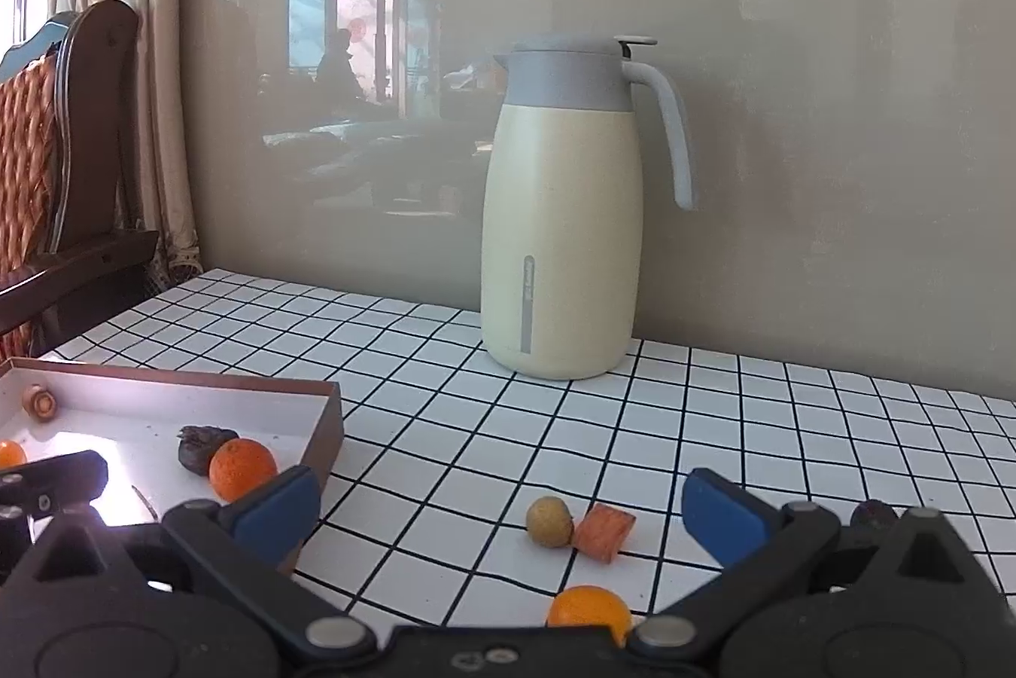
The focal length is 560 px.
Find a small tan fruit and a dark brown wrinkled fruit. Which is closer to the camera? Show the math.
Small tan fruit: pixel (548, 519), depth ≈ 28.4 cm
Dark brown wrinkled fruit: pixel (197, 441), depth ≈ 31.7 cm
Compare the depths: 28.4 < 31.7
Closer: small tan fruit
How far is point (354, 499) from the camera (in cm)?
32.3
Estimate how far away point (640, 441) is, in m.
0.384
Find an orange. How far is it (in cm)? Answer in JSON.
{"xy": [243, 465], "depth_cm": 29.3}
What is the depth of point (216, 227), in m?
0.711
